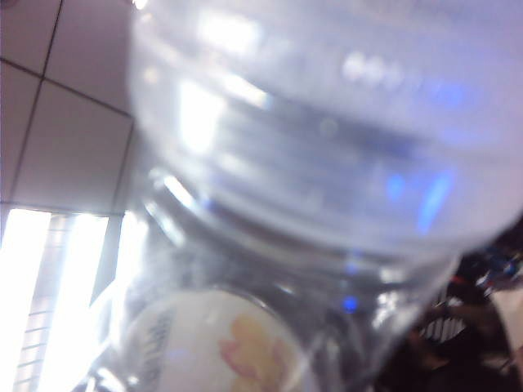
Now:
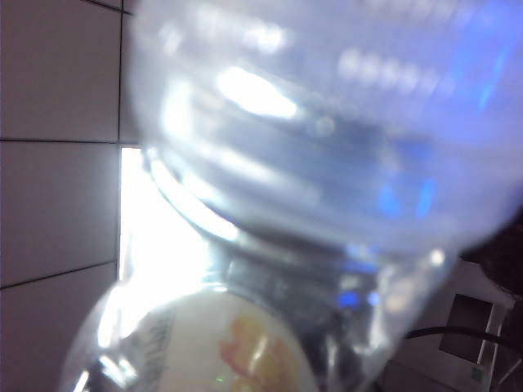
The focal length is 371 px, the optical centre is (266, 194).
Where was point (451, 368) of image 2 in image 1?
out of view
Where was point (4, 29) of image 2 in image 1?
out of view
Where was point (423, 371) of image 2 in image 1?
out of view
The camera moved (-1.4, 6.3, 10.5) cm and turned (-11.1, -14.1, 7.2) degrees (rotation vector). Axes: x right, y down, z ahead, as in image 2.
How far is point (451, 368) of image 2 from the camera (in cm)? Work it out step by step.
Match in image 1: out of view, so can't triangulate
Estimated depth ≈ 308.5 cm
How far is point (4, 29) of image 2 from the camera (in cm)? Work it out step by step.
Match in image 1: out of view, so can't triangulate
Estimated depth ≈ 63.4 cm
